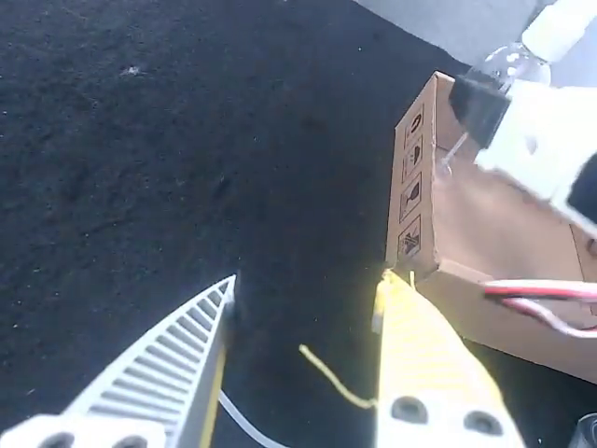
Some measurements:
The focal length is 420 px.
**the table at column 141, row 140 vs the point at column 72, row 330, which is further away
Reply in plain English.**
Between the table at column 141, row 140 and the point at column 72, row 330, the one lying at greater depth is the table at column 141, row 140.

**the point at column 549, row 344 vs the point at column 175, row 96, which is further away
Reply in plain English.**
Between the point at column 549, row 344 and the point at column 175, row 96, the one lying at greater depth is the point at column 175, row 96.

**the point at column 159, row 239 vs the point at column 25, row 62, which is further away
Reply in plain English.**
Between the point at column 159, row 239 and the point at column 25, row 62, the one lying at greater depth is the point at column 25, row 62.

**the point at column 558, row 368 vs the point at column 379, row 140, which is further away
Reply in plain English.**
Between the point at column 558, row 368 and the point at column 379, row 140, the one lying at greater depth is the point at column 379, row 140.

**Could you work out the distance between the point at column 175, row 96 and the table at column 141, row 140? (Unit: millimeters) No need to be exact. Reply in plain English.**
The straight-line distance between the point at column 175, row 96 and the table at column 141, row 140 is 48 mm.

